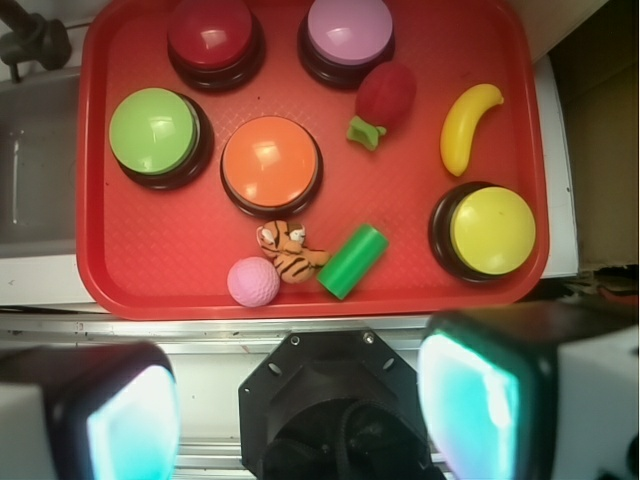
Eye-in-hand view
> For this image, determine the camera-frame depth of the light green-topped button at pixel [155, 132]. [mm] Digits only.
258
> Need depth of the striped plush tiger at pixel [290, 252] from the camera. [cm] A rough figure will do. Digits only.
26
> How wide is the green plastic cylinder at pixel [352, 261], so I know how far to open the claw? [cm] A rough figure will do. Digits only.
3
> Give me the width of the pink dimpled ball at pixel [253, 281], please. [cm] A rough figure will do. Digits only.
4
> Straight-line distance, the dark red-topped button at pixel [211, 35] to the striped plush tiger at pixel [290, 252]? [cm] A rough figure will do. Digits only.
19
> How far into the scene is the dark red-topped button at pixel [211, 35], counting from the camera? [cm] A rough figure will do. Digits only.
26
